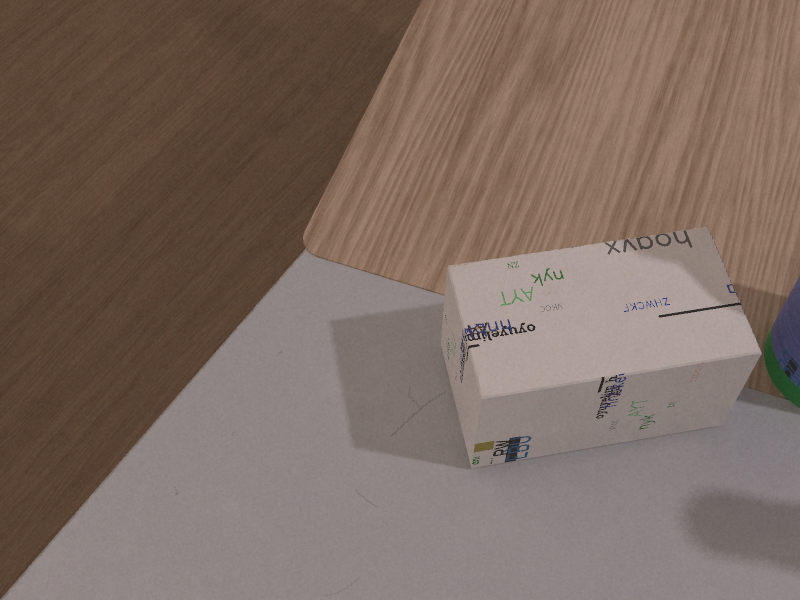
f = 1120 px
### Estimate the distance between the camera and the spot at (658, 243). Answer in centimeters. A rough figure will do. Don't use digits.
fifty-four centimetres

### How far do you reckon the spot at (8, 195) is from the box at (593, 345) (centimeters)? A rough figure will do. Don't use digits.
one hundred fifty-three centimetres

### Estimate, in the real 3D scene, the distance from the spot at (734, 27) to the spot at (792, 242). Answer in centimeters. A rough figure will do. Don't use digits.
seventeen centimetres

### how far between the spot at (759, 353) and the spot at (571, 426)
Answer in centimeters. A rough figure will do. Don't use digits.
nine centimetres

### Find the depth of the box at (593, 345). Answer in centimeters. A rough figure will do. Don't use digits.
fifty-one centimetres

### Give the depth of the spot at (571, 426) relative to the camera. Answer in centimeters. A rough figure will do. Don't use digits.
fifty-four centimetres

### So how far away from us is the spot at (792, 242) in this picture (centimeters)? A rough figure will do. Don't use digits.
sixty-four centimetres

